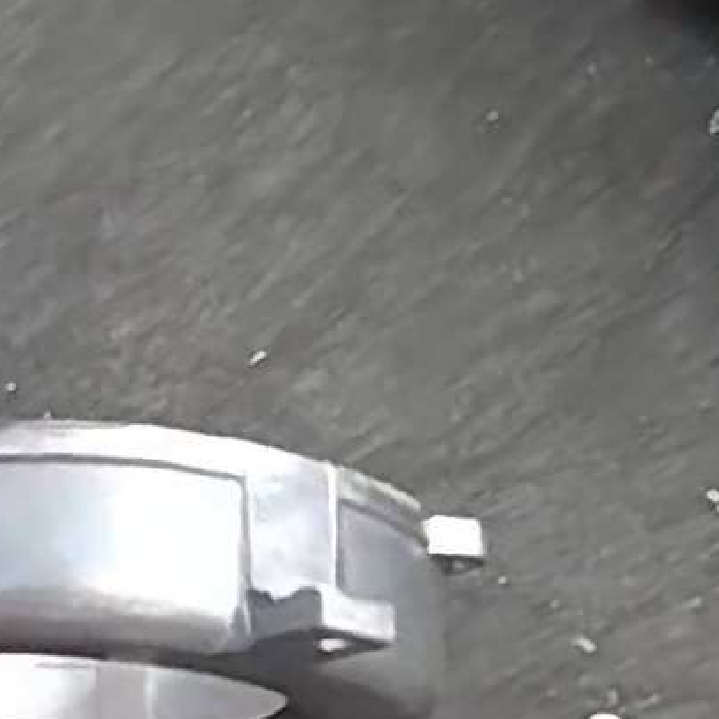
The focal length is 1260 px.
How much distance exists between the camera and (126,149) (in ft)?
1.333

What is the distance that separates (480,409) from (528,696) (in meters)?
0.076

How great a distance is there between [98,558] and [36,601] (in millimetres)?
10

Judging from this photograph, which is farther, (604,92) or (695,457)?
(604,92)

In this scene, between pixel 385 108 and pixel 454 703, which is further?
pixel 385 108

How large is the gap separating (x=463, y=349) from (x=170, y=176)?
0.110 metres

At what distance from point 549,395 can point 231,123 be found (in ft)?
0.457

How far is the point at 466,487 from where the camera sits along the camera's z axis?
13.53 inches

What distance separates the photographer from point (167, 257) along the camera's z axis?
1.254 ft

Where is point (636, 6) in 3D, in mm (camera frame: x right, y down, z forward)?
(99, -126, 456)

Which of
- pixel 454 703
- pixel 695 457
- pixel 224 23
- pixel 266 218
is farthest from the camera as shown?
pixel 224 23

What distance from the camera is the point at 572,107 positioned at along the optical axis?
427 millimetres

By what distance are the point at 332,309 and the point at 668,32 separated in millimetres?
168

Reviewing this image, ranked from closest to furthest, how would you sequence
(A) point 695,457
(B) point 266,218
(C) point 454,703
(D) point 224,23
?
(C) point 454,703 → (A) point 695,457 → (B) point 266,218 → (D) point 224,23

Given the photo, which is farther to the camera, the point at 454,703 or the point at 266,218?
the point at 266,218

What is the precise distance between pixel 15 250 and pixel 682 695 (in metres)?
0.218

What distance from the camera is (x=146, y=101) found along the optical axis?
42.3cm

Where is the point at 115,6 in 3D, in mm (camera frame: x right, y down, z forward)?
(-90, -131, 451)

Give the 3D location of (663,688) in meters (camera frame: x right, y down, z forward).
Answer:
(0.068, 0.073, 0.318)

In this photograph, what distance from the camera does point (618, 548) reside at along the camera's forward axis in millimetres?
337

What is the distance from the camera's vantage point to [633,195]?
1.330 feet

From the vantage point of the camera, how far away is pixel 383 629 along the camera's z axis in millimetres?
182

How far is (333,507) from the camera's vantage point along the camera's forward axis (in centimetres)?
20.2
